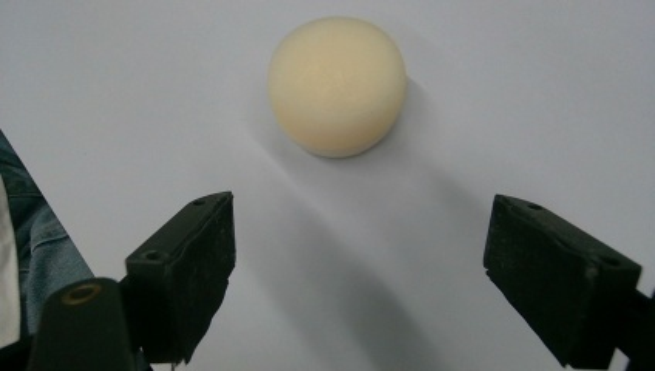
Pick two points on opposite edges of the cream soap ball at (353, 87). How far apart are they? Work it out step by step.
True size ≈ 6.3 cm
Endpoints: (269, 87), (405, 87)
Size in the image = 405 - 269 = 136 px
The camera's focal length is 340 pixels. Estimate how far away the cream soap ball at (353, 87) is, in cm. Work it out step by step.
Depth = focal length · true size / size in the image = 340 · 6.3 / 136 = 15.8 cm
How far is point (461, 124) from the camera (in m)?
0.174
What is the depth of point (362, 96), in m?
0.147
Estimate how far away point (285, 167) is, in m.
0.172
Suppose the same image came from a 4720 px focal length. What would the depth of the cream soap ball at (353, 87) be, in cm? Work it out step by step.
Depth = focal length · true size / size in the image = 4720 · 6.3 / 136 = 218.6 cm
